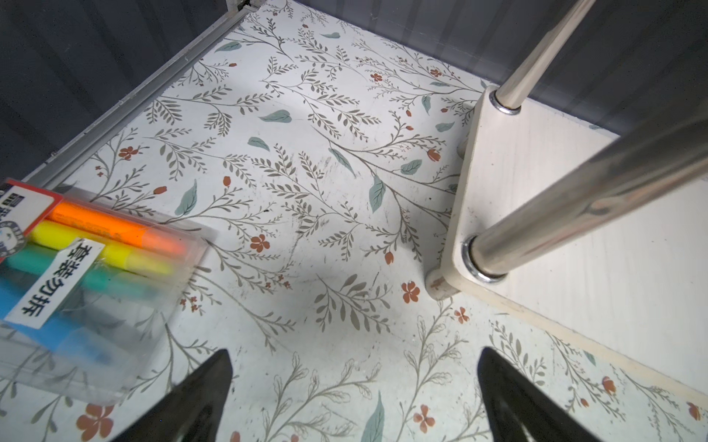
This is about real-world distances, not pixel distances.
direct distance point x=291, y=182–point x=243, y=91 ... 120 millimeters
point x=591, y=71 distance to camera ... 353 millimeters
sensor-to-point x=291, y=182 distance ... 230 millimeters
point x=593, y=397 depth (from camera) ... 195 millimeters
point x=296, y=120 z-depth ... 263 millimeters
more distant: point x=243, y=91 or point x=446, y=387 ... Point x=243, y=91
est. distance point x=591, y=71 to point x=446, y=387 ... 448 millimeters
